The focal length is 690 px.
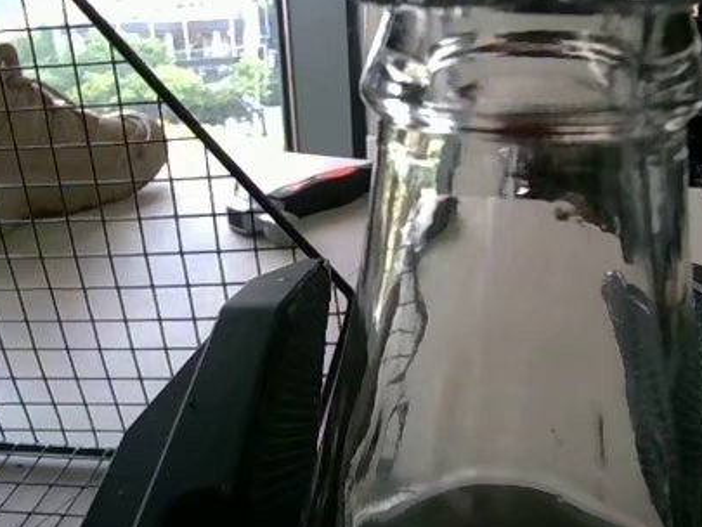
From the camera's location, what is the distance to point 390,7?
0.224 ft

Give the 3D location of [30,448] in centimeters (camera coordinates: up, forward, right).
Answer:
(-7.2, 28.3, -12.5)

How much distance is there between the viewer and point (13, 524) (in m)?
0.247

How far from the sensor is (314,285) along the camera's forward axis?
0.087m

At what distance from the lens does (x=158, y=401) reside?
70 millimetres

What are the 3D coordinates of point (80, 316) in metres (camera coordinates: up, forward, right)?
(-0.028, 0.381, -0.143)

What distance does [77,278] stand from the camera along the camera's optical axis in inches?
17.22

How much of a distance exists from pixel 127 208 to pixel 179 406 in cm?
52.4

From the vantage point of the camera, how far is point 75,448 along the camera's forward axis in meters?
0.279

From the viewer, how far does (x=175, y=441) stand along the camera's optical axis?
0.066 m

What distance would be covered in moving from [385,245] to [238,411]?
2.1 centimetres

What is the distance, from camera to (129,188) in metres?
0.590

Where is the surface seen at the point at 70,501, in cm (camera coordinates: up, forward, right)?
(-8.4, 25.4, -9.8)

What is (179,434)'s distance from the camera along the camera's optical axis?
0.217 ft

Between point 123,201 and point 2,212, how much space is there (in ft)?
0.330
